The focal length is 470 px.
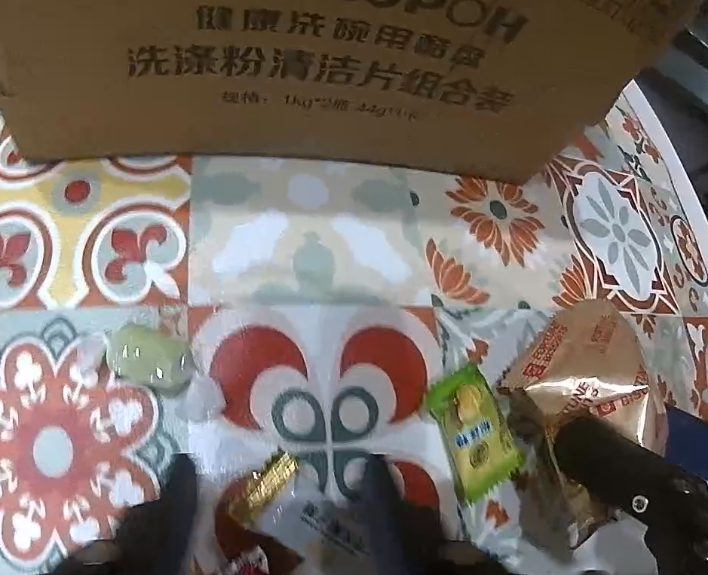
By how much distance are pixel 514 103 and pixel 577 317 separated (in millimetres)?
82

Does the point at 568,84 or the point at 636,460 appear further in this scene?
the point at 568,84

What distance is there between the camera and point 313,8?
4.56 inches

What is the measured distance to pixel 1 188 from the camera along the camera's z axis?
0.478 feet

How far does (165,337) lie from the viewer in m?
0.136

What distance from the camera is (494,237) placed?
0.667 feet

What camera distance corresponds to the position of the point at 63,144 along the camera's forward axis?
147 millimetres

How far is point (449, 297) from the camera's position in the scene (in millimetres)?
182

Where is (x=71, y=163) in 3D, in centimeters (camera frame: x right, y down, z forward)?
(-11.1, -5.5, 15.9)

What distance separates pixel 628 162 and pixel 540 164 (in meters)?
0.132

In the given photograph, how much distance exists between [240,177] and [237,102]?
0.035 meters

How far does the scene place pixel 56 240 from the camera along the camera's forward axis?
0.145 m

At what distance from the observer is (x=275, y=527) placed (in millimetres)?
129

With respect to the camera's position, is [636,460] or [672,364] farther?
[672,364]

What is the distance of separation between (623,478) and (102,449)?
15.5cm

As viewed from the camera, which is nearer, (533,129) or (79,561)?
(79,561)

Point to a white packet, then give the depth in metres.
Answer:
[323, 524], 0.134 metres

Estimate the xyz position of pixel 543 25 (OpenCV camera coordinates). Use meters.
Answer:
(0.063, -0.085, 0.123)
